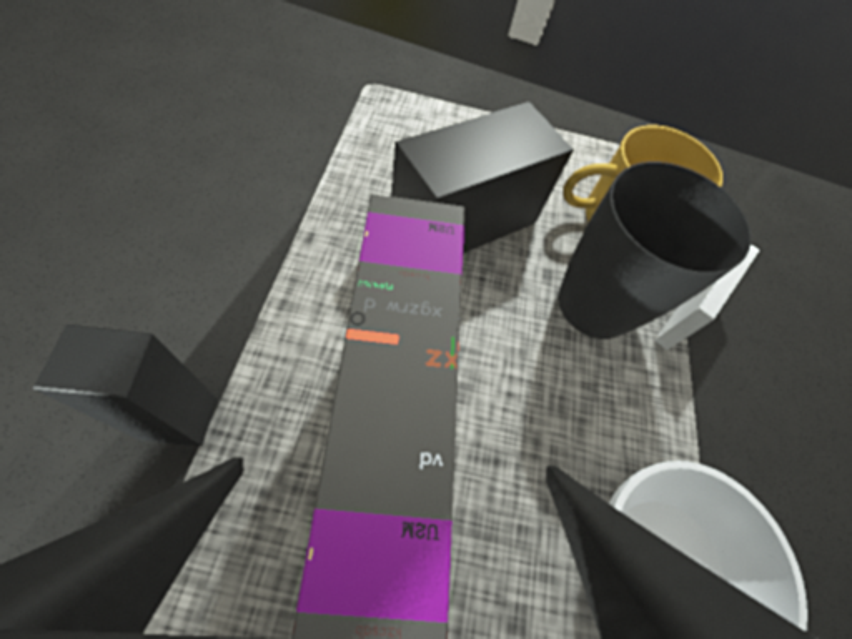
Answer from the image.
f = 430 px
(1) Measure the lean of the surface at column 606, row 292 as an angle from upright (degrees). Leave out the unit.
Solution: 5
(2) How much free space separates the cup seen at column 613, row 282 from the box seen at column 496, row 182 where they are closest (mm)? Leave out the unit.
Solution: 50
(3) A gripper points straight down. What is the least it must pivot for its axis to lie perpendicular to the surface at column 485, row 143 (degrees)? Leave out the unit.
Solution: 0
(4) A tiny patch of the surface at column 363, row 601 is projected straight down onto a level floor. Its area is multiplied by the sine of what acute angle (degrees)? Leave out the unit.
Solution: 90
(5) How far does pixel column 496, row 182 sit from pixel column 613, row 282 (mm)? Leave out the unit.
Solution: 108
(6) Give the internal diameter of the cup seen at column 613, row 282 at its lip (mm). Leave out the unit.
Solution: 89
